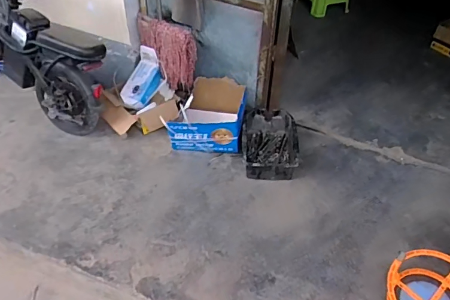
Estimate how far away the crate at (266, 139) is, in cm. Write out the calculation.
Endpoints: (271, 111), (271, 180)
Actual size ≈ 31.5 cm
Size in pixels = 180 - 111 = 69 px
Focal length ≈ 380 px
Distance = focal length × actual size / size in pixels = 380 × 31.5 / 69 = 173.5 cm
